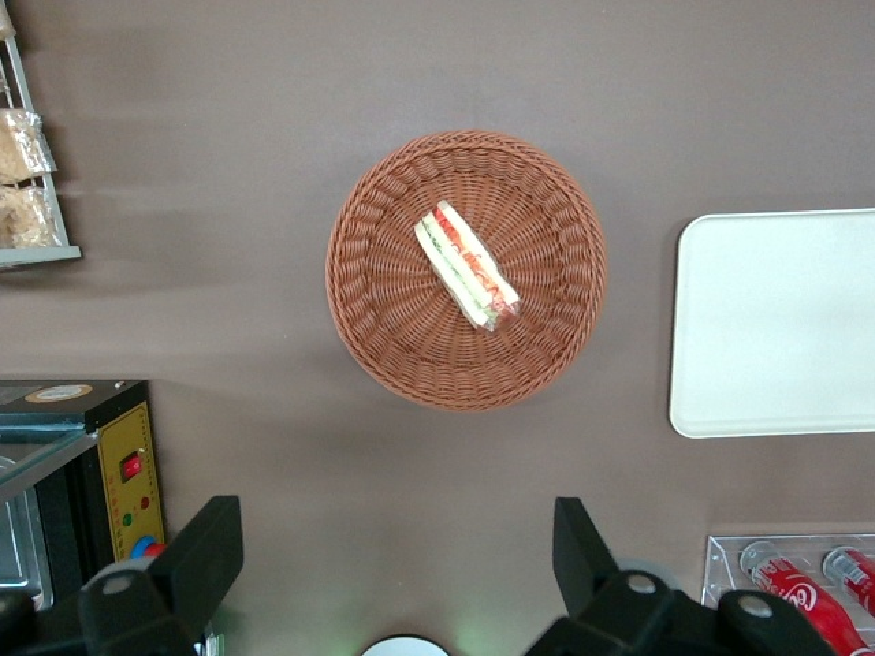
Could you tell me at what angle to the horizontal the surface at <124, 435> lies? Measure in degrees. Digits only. 88
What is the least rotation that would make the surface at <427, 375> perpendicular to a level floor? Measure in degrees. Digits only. 39
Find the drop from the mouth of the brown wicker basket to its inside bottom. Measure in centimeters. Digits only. 5
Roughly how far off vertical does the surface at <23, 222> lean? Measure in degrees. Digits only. 76
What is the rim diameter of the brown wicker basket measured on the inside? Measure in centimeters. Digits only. 27
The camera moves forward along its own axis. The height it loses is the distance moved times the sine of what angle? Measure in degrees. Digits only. 79
